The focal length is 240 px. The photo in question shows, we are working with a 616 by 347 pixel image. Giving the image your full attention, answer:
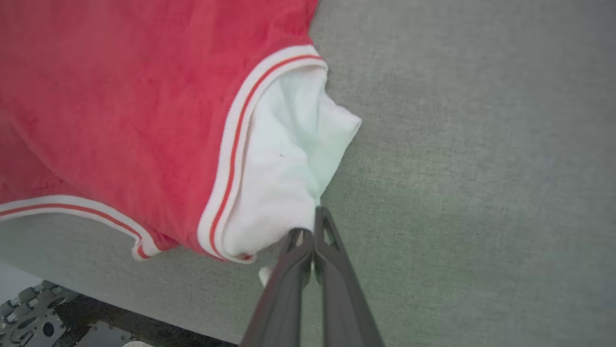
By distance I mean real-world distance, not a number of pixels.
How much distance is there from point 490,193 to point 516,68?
3.76 inches

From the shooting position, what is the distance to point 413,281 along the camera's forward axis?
164 mm

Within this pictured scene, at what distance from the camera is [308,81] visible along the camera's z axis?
0.475 feet

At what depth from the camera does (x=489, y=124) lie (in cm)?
16.5

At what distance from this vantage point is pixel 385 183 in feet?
0.555

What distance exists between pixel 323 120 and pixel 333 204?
61 millimetres

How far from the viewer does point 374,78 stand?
175 mm

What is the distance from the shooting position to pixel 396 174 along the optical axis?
16.9 cm

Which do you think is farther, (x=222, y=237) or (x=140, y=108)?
(x=140, y=108)

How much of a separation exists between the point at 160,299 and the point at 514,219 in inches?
10.69

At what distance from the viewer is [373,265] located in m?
0.168

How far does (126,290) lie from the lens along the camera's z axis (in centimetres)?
19.1

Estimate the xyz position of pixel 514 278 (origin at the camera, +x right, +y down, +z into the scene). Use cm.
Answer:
(14.3, 7.3, 15.7)

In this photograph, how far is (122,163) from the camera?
169 mm

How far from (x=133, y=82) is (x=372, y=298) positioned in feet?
0.771

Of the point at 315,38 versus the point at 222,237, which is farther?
the point at 315,38

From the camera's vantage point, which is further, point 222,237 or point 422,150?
point 422,150

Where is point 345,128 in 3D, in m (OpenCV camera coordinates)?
(0.025, -0.028, 0.153)

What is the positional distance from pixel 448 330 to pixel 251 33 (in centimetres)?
24.4

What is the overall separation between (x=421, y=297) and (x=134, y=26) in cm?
28.3

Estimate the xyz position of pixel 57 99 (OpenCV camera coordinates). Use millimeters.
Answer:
(-191, -56, 172)
